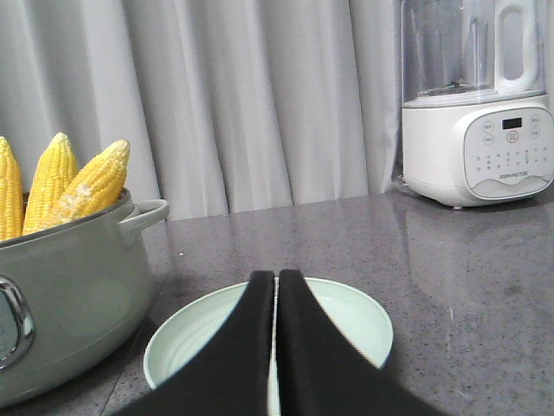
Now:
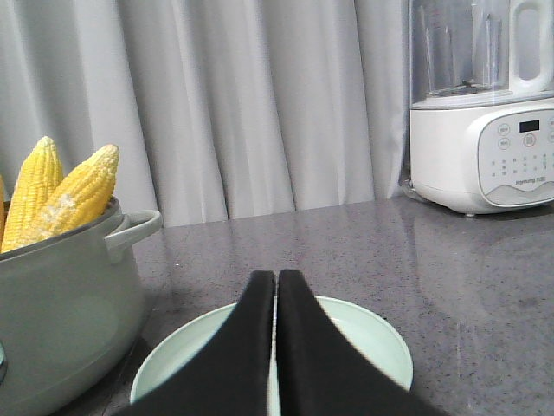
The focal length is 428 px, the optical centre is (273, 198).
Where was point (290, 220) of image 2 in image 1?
[288, 213]
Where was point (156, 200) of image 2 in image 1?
[159, 193]
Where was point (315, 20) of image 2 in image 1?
[312, 23]
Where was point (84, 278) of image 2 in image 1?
[101, 258]
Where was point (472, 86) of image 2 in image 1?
[460, 85]
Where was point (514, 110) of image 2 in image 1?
[498, 108]
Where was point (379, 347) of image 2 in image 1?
[365, 320]
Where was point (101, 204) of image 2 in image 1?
[114, 193]
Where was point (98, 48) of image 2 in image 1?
[105, 49]
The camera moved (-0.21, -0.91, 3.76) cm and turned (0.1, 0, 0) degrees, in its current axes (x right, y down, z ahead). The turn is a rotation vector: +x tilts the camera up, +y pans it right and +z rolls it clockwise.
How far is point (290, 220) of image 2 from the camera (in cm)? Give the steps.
Same point in image 1: (288, 213)
Lens distortion: small
With the camera's turn undone = (288, 213) rotated by (-0.1, 0, 0) degrees = (288, 214)
Disparity in y = 214 - 220 = -6 px, too small to triangulate
Estimated depth ≈ 75.0 cm
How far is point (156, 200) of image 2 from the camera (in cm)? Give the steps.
Same point in image 1: (159, 193)
Lens distortion: small
With the camera's turn undone = (159, 193) rotated by (-0.1, 0, 0) degrees = (159, 194)
Disparity in y = 194 - 200 = -6 px, too small to triangulate
Estimated depth ≈ 79.9 cm
